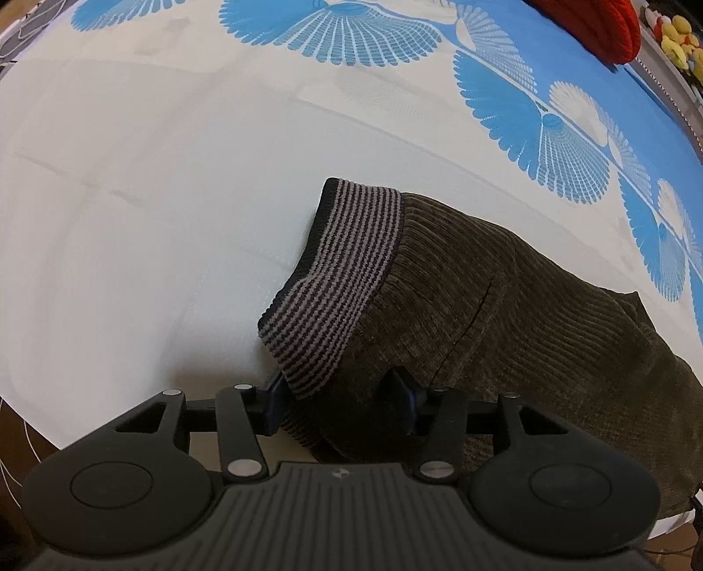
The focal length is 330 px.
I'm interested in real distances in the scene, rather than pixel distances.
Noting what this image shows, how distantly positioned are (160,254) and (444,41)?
0.39 metres

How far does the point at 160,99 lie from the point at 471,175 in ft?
0.93

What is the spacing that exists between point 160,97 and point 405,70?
0.779ft

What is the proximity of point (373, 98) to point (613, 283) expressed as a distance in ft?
1.09

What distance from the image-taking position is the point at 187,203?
0.20m

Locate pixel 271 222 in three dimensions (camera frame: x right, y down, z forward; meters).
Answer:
(-0.048, -0.049, 0.214)

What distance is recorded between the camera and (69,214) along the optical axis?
0.18 metres

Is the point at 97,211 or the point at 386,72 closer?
the point at 97,211

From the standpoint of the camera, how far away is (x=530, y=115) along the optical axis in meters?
0.30

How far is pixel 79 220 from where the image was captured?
0.18m

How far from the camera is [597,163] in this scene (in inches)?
12.71

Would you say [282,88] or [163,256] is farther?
[282,88]

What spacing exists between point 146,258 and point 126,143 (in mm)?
108

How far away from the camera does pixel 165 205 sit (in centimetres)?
20.1

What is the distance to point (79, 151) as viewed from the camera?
0.628 feet

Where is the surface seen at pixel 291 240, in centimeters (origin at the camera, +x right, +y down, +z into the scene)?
(-3.4, -3.6, 21.5)

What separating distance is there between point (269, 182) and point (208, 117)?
8.4 cm

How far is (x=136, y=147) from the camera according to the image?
0.20 meters

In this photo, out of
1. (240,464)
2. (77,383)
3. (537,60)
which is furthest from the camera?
(537,60)

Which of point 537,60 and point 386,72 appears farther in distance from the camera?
point 537,60

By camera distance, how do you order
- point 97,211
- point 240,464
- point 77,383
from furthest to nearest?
point 97,211 → point 77,383 → point 240,464

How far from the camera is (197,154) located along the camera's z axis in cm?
21.2

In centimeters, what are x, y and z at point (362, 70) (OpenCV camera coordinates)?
(1.9, -21.4, 25.9)
